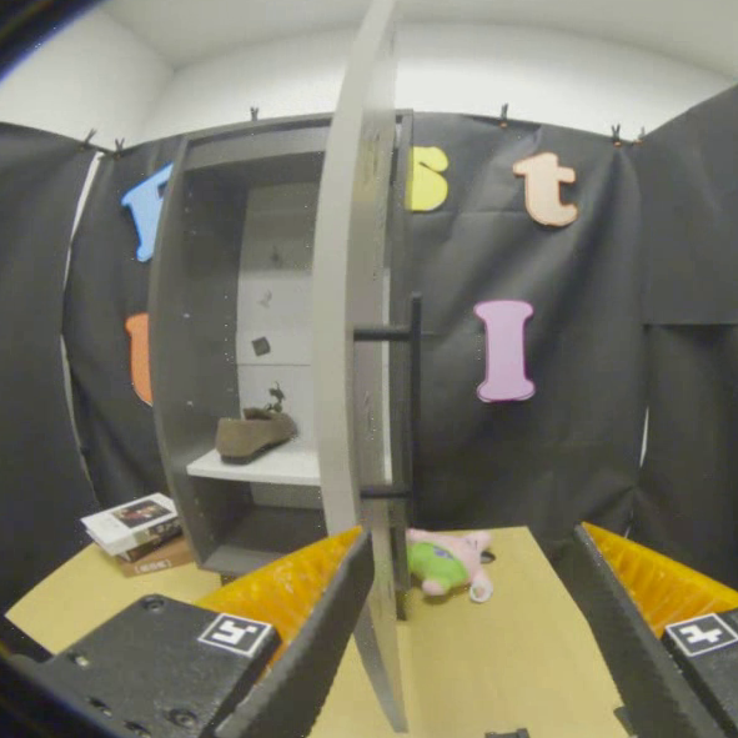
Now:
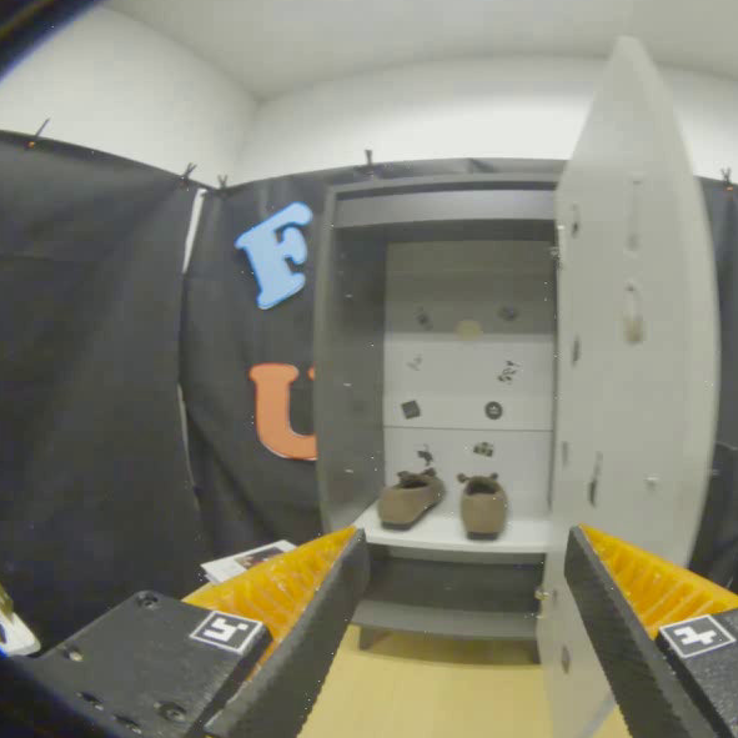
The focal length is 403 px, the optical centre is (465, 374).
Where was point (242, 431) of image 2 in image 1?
[120, 385]
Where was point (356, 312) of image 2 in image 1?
[206, 251]
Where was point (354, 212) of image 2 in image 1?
[203, 155]
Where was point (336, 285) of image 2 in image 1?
[181, 222]
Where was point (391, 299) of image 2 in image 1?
[247, 239]
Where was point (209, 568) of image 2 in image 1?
[88, 523]
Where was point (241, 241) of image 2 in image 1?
[127, 199]
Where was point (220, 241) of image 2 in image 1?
[108, 200]
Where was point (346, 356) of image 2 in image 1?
[191, 293]
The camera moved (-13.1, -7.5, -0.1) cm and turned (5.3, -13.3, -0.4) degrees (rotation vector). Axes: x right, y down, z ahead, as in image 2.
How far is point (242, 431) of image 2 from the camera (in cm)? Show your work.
In image 1: (120, 385)
Lens distortion: too large to triangulate
Depth by eye: about 104.3 cm
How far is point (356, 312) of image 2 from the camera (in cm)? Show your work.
In image 1: (206, 251)
Lens distortion: too large to triangulate
Depth by eye: about 69.7 cm
